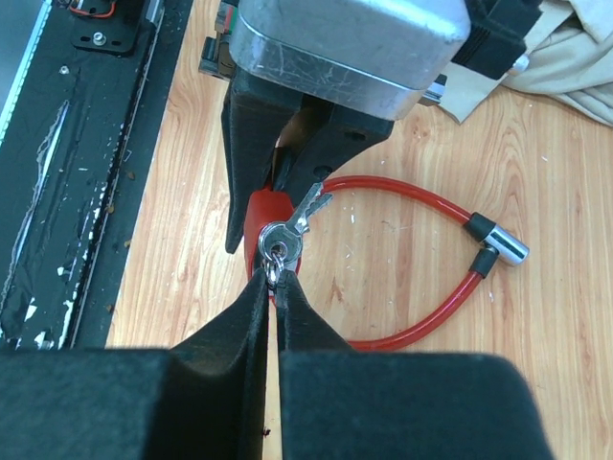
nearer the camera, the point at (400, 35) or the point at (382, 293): point at (400, 35)
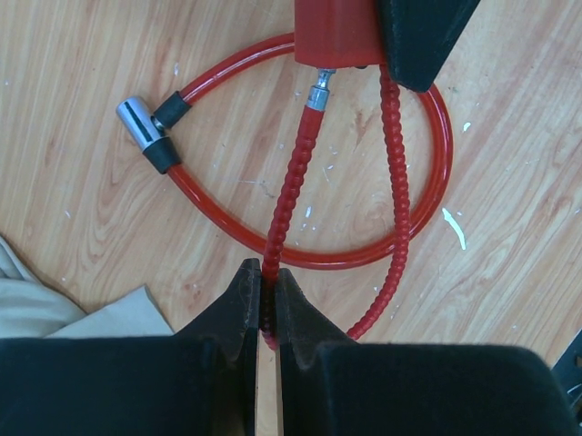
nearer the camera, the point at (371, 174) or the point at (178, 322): point at (371, 174)
